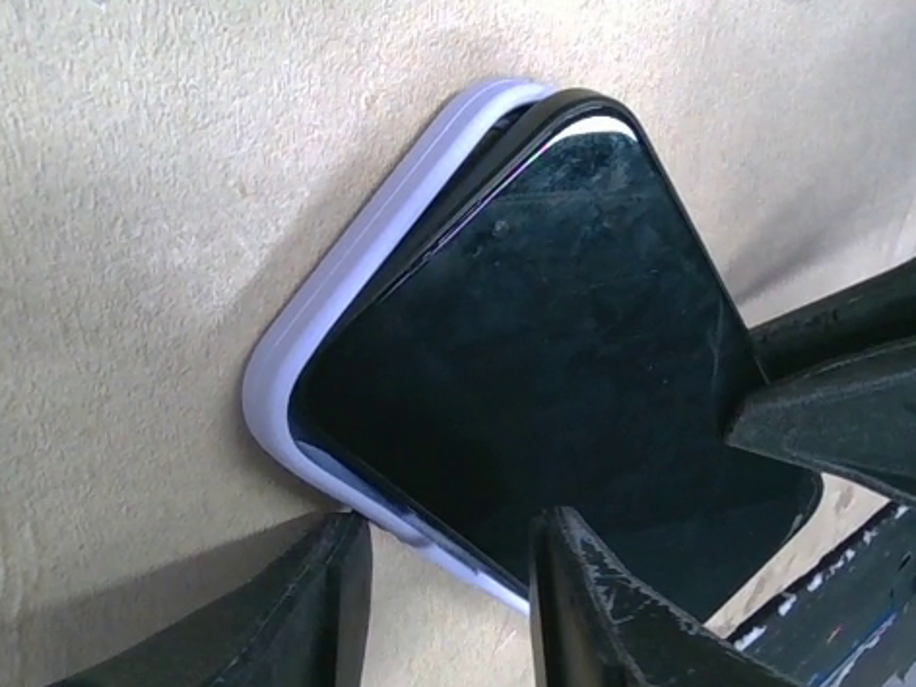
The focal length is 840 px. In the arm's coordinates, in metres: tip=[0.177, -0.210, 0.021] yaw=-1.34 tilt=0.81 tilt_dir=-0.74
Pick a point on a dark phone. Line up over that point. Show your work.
Dark phone: pixel (528, 377)
Going straight down, the gripper lands at: (454, 525)
Offset right in the picture: about 0.011 m
Offset up in the picture: about 0.028 m
Picture right, in the arm's axes = (cos(yaw), sin(yaw)) = (cos(-1.34), sin(-1.34)) = (0.229, -0.973)
Picture up, in the arm's axes = (-sin(yaw), cos(yaw)) = (0.973, 0.229)
Move = offset right * picture right + offset up * picture up = 0.011 * (0.229, -0.973) + 0.028 * (0.973, 0.229) = (0.030, -0.004) m
Target = tip + move = (0.177, -0.210) + (0.030, -0.004) = (0.207, -0.214) m
Length of the move = sqrt(0.030^2 + (-0.004)^2) = 0.030 m
Lined up already (within 0.02 m)? 0.030 >= 0.02, so no
